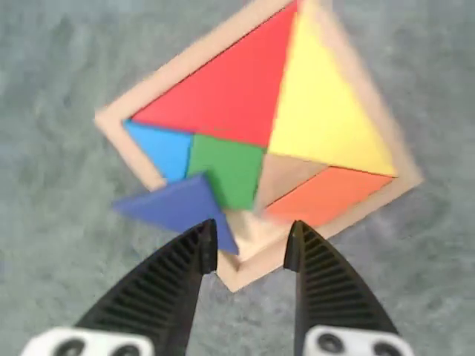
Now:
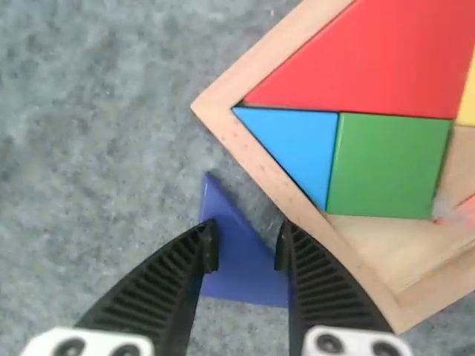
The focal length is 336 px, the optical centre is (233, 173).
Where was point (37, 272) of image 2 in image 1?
[13, 194]
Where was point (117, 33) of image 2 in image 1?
[71, 14]
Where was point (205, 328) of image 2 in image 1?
[142, 238]
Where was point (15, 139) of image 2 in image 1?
out of view
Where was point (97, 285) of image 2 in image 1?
[59, 204]
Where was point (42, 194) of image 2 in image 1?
[17, 132]
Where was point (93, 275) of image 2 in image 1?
[56, 196]
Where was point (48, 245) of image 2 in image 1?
[22, 172]
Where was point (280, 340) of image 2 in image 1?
hidden
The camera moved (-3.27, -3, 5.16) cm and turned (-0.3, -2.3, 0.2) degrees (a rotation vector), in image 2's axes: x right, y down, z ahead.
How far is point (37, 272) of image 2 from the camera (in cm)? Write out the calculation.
In image 1: (13, 194)
Lens distortion: small
Corrected for the turn = (13, 194) rotated by (0.3, 2.3, -0.2) degrees = (32, 192)
Disparity in y = 192 - 272 = -80 px
Pixels from centre = 192 - 173 = 19 px
Depth = (focal length × move down - pixels from centre × move ahead) / disparity = (336 × (-3) - 19 × 5.16) / (-80) = (-1008 - 98.04) / (-80) = -1106.04 / (-80) = 13.8 cm
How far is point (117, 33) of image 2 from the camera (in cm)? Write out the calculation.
In image 1: (71, 14)
Lens distortion: small
Corrected for the turn = (71, 14) rotated by (0.3, 2.3, -0.2) degrees = (86, 15)
Disparity in x = 86 - 117 = -31 px
Pixels from centre = 86 - 233 = -147 px
Depth = (focal length × move right - pixels from centre × move ahead) / disparity = (336 × (-3.27) - (-147) × 5.16) / (-31) = (-1098.72 - (-758.52)) / (-31) = -340.2 / (-31) = 11.0 cm
